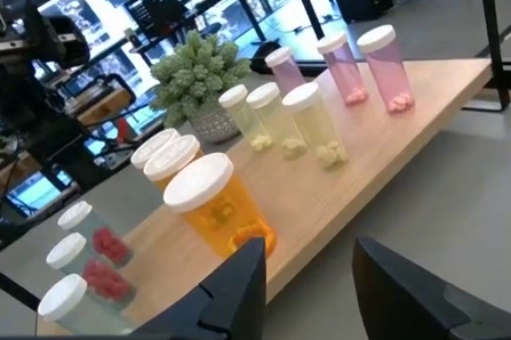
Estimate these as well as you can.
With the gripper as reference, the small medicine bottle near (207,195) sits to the left.
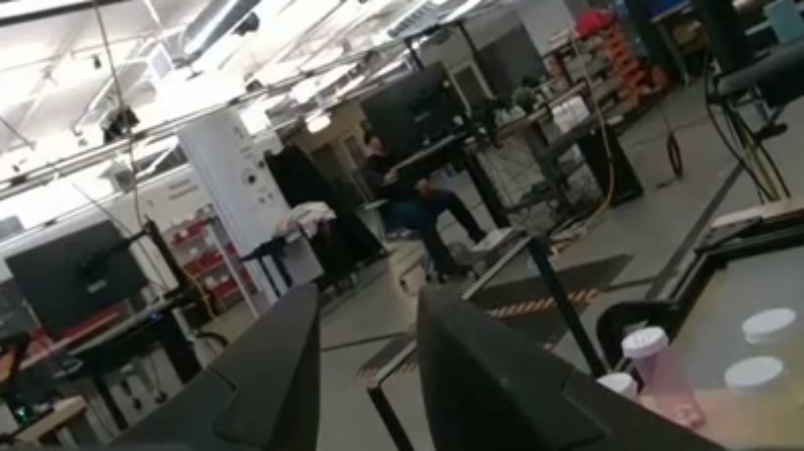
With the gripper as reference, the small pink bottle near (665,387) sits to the right.
